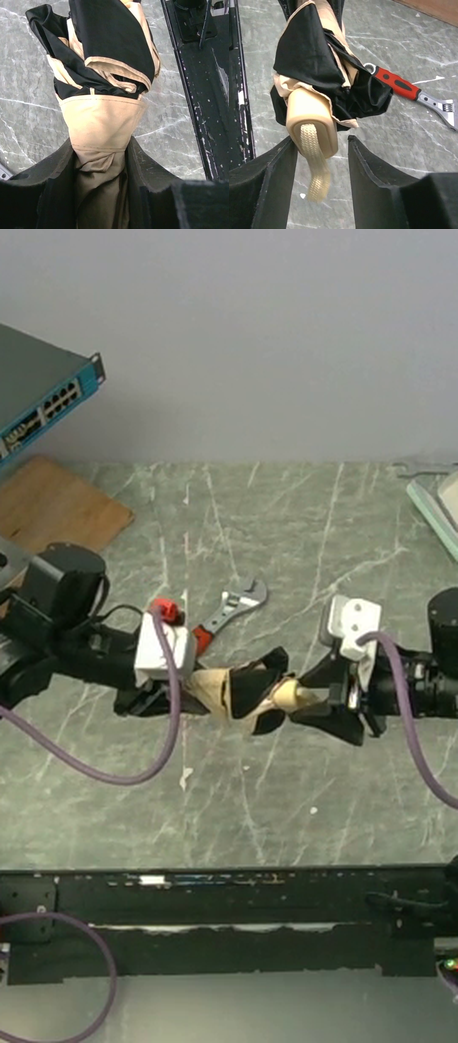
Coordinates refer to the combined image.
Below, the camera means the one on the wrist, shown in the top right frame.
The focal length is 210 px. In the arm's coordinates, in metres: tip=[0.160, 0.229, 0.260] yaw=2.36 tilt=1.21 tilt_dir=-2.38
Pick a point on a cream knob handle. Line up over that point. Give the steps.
Cream knob handle: pixel (311, 116)
Going straight down, the gripper lands at: (322, 139)
Gap right in the image ≈ -0.007 m
Gap up in the image ≈ 0.003 m
Image right, in the arm's axes = (cos(yaw), sin(yaw)) = (cos(2.36), sin(2.36)) = (-0.710, 0.704)
Image up, in the arm's axes = (-sin(yaw), cos(yaw)) = (-0.704, -0.710)
Move = gap right * image right + gap up * image up = -0.007 * (-0.710, 0.704) + 0.003 * (-0.704, -0.710) = (0.003, -0.007) m
Target = tip + move = (0.160, 0.229) + (0.003, -0.007) = (0.163, 0.222) m
Length of the move = sqrt(0.003^2 + (-0.007)^2) = 0.008 m
Lined up already (within 0.02 m)? 0.008 < 0.02, so yes
